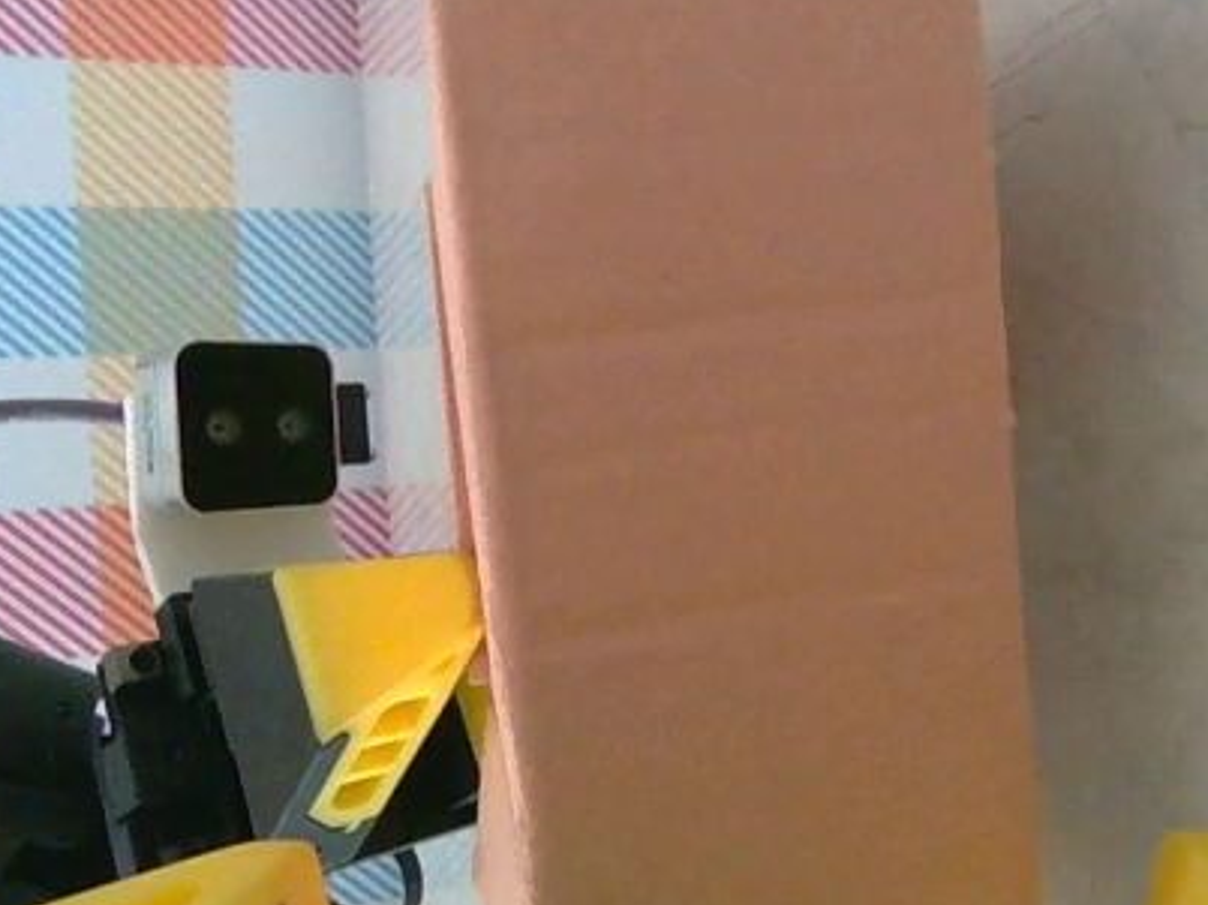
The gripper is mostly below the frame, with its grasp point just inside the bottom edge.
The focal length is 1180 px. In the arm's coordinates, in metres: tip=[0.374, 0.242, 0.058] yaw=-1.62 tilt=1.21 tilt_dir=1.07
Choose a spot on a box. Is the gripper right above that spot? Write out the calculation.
Box: pixel (719, 419)
Going straight down, the gripper lands at: (1185, 813)
Gap right in the picture ≈ 0.010 m, ignoring height (the point only appears left of the landing spot because of the viewpoint)
Gap up in the picture ≈ 0.038 m
Picture right, in the arm's axes = (cos(yaw), sin(yaw)) = (cos(-1.62), sin(-1.62)) = (-0.049, -0.999)
Picture up, in the arm's axes = (-sin(yaw), cos(yaw)) = (0.999, -0.049)
Move = gap right × picture right + gap up × picture up = 0.010 × (-0.049, -0.999) + 0.038 × (0.999, -0.049) = (0.037, -0.012) m
Goal = tip + move = (0.374, 0.242) + (0.037, -0.012) = (0.411, 0.230) m
Length of the move = √(0.037² + (-0.012)²) = 0.039 m
Lined up (within 0.02 m)? 0.039 ≥ 0.02, so no
